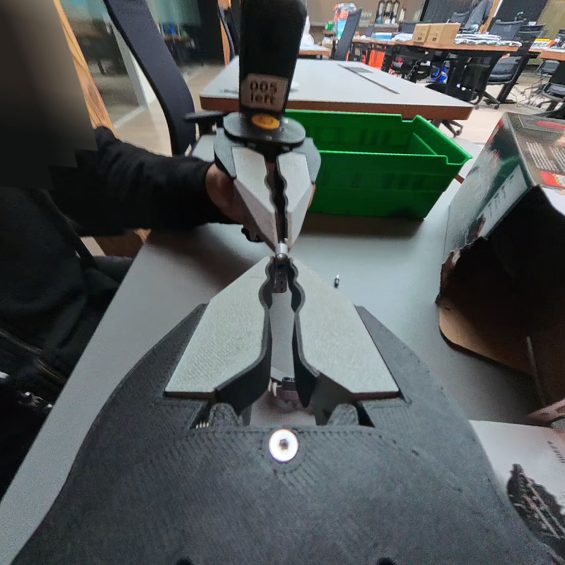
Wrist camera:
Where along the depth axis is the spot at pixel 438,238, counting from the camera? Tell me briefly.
366 mm from the camera.

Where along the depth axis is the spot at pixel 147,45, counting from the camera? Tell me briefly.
929 mm from the camera.

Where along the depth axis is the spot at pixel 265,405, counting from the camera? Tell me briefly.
199 mm from the camera.

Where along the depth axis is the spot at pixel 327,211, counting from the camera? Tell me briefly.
401 mm from the camera.

